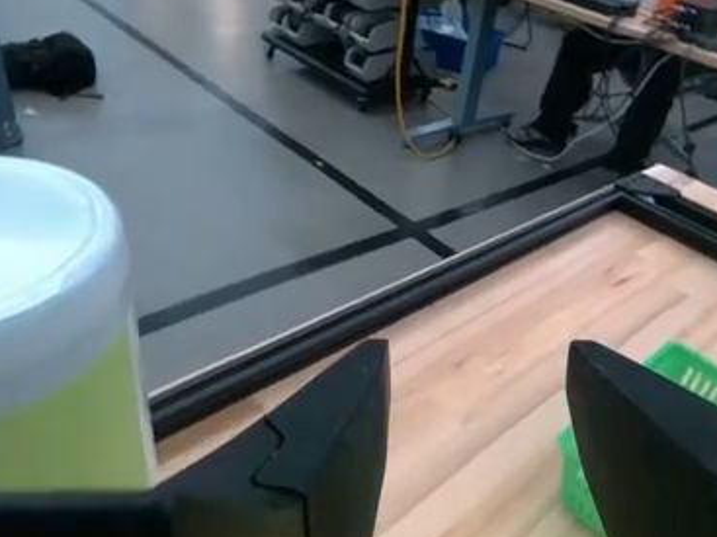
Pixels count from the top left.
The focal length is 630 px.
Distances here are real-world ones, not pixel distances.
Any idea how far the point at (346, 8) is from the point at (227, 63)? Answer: Around 0.78 metres, point to point.
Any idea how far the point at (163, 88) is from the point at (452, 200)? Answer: Around 1.56 metres, point to point.
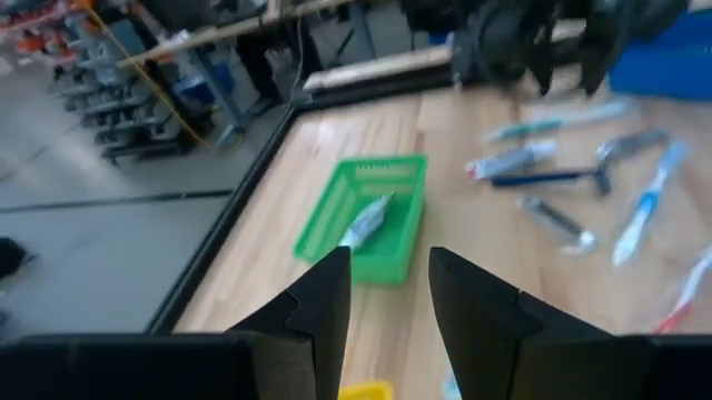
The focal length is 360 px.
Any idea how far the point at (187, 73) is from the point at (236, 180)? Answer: Around 1.51 metres, point to point.
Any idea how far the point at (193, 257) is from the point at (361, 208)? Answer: Around 0.23 metres, point to point.
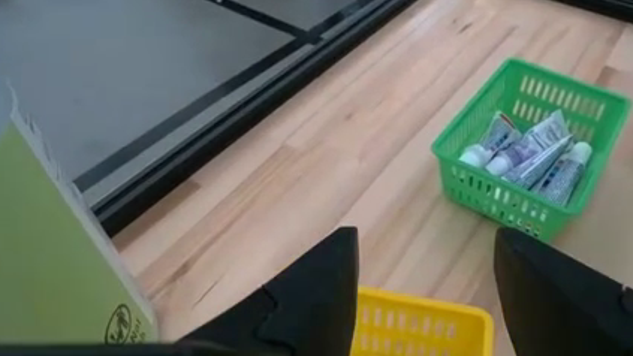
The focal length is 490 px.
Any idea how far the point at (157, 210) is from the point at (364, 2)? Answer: Around 2.22 metres, point to point.
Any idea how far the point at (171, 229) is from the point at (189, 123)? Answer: Around 1.52 metres, point to point.
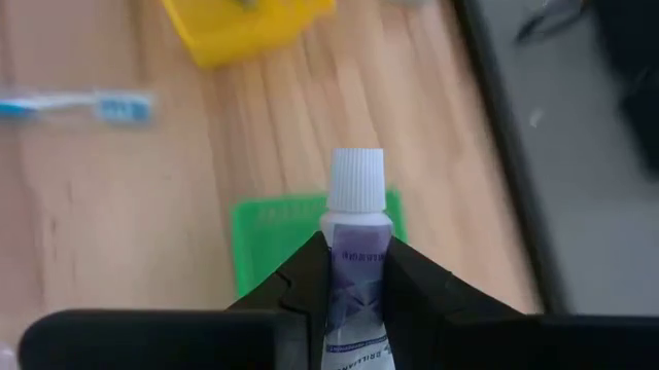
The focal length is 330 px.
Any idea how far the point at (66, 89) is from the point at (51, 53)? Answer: Around 0.03 metres, point to point.
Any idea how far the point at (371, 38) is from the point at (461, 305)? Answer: Around 0.30 metres, point to point.
